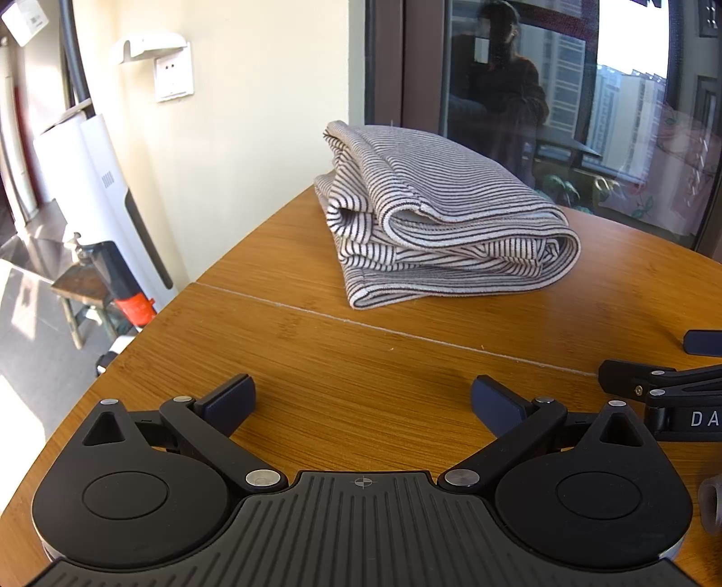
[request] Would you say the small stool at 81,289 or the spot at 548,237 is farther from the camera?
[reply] The small stool at 81,289.
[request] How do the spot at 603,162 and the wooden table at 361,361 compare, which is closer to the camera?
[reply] The wooden table at 361,361.
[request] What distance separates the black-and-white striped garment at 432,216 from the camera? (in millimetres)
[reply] 171 millimetres.
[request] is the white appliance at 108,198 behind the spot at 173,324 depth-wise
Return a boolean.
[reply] True
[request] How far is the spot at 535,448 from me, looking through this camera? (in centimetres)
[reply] 7.1 centimetres.
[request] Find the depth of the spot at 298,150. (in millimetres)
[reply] 511 millimetres.
